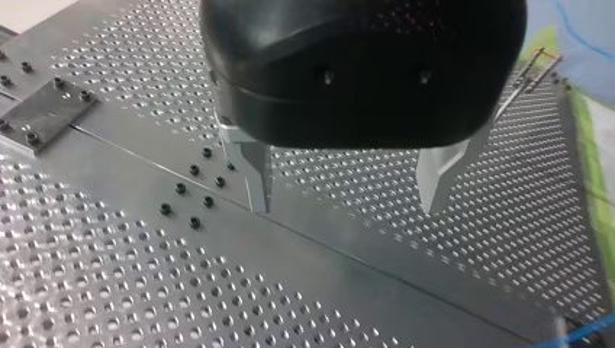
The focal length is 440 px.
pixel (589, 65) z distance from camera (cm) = 110.0
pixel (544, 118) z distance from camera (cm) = 83.0
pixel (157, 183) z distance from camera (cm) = 44.2
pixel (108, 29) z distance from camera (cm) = 56.5
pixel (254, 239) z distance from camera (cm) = 44.0
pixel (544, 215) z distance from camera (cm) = 63.1
